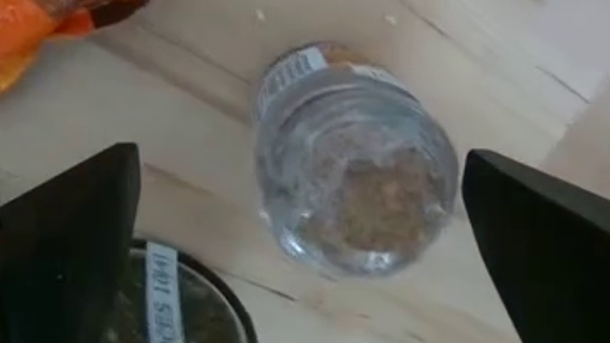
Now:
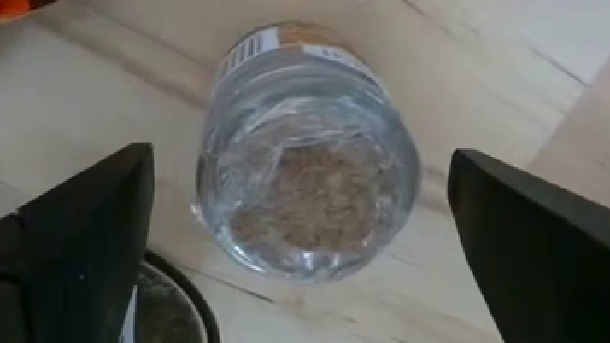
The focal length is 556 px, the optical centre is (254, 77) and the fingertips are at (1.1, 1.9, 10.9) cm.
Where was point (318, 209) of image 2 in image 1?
[375, 214]
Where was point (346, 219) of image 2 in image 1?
[399, 223]
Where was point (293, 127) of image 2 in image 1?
[355, 141]
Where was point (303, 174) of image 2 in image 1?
[364, 183]
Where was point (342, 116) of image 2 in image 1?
[397, 132]
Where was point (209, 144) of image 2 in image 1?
[270, 155]
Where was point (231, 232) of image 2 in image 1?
[297, 235]
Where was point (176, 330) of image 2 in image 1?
[217, 326]
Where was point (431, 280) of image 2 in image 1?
[441, 277]
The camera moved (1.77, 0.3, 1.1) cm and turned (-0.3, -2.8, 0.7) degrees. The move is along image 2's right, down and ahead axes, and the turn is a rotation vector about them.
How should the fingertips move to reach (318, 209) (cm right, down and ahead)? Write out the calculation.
Match in image 1: (375, 214)
Lens distortion: small
Corrected for the turn = (375, 214) rotated by (0.3, 2.8, -0.7) degrees = (405, 211)
Disparity in x = 405 - 318 = 87 px
Pixels from centre = 405 - 254 = 151 px
Depth = (focal length * move right - pixels from centre * move ahead) / disparity = (556 * 1.77 - 151 * 1.1) / 87 = (984.12 - 166.1) / 87 = 818.02 / 87 = 9.4 cm
Right of the camera = (x - centre x) * depth / focal length = (318 - 254) * 9.4 / 556 = 1.1 cm
Down from the camera = (y - centre y) * depth / focal length = (209 - 77) * 9.4 / 556 = 2.2 cm
From the fingertips = (right, down, depth) - fingertips = (1.1, 2.2, 9.4) - (1.1, 1.9, 10.9) = (0.0, 0.3, -1.5) cm
Between the fingers? yes
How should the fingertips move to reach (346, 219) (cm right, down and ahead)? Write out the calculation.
Match in image 1: (399, 223)
Lens distortion: small
Corrected for the turn = (399, 223) rotated by (0.3, 2.8, -0.7) degrees = (430, 220)
Disparity in x = 430 - 346 = 84 px
Pixels from centre = 430 - 254 = 176 px
Depth = (focal length * move right - pixels from centre * move ahead) / disparity = (556 * 1.77 - 176 * 1.1) / 84 = (984.12 - 193.6) / 84 = 790.52 / 84 = 9.4 cm
Right of the camera = (x - centre x) * depth / focal length = (346 - 254) * 9.4 / 556 = 1.6 cm
Down from the camera = (y - centre y) * depth / focal length = (219 - 77) * 9.4 / 556 = 2.4 cm
From the fingertips = (right, down, depth) - fingertips = (1.6, 2.4, 9.4) - (1.1, 1.9, 10.9) = (0.5, 0.5, -1.5) cm
Between the fingers? yes
